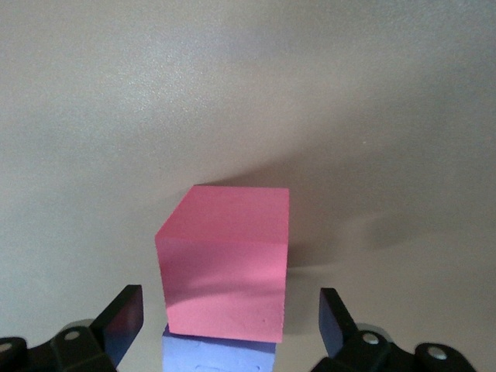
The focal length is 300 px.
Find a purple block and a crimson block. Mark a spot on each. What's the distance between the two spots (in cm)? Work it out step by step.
Purple block: pixel (221, 356), depth ≈ 16.0 cm
Crimson block: pixel (225, 264), depth ≈ 13.4 cm
Offset across the image ≈ 5.6 cm
Depth offset = 16.0 - 13.4 = 2.6 cm
Distance = √(offset across the image² + depth offset²) = √(5.6² + 2.6²) = 6.2 cm
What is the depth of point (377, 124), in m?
0.159
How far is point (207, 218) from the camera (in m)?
0.148
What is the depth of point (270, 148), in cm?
17.1
